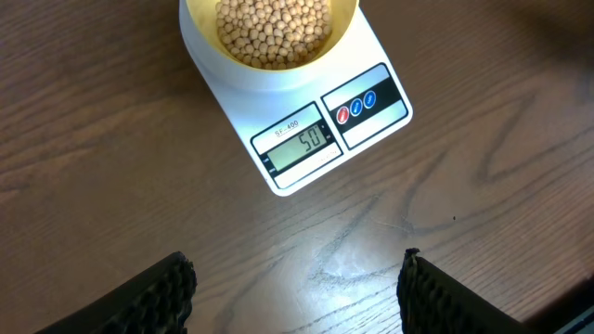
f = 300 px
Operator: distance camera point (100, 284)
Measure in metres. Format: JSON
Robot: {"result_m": 0.276}
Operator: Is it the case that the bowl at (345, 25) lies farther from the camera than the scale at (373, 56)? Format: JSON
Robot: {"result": false}
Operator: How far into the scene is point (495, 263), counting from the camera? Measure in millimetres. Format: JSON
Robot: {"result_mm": 305}
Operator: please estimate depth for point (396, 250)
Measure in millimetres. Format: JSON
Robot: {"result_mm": 297}
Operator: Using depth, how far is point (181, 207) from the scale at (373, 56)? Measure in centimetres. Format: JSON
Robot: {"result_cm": 22.4}
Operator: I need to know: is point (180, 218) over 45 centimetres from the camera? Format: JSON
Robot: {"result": false}
